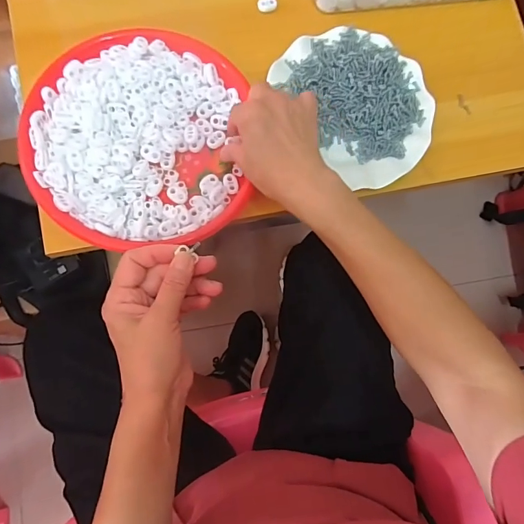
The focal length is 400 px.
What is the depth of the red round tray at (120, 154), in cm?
41.9
